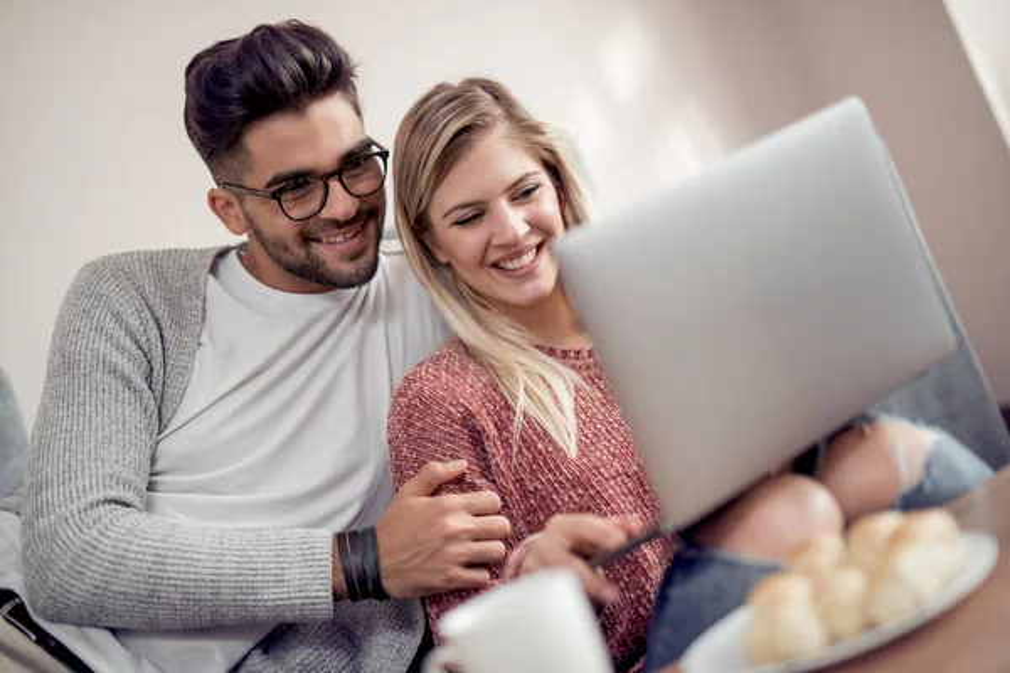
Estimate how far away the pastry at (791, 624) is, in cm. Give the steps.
Endpoints: (786, 571), (786, 660)
True size ≈ 5.9 cm
Size in pixels = 660 − 571 = 89 px
Focal length ≈ 1060 px
Distance = focal length × true size ÷ size in pixels = 1060 × 5.9 ÷ 89 = 70.3 cm
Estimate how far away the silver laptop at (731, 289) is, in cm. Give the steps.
Endpoints: (609, 384), (921, 235)
True size ≈ 24.8 cm
Size in pixels = √((921 − 609)² + (384 − 235)²) = 346 px
Distance = focal length × true size ÷ size in pixels = 1060 × 24.8 ÷ 346 = 76.0 cm
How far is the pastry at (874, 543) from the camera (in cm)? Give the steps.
Endpoints: (890, 510), (853, 565)
True size ≈ 4.7 cm
Size in pixels = √((890 − 853)² + (565 − 510)²) = 66 px
Distance = focal length × true size ÷ size in pixels = 1060 × 4.7 ÷ 66 = 75.5 cm
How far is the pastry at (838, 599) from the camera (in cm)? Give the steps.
Endpoints: (841, 566), (841, 640)
True size ≈ 4.9 cm
Size in pixels = 640 − 566 = 74 px
Distance = focal length × true size ÷ size in pixels = 1060 × 4.9 ÷ 74 = 70.2 cm
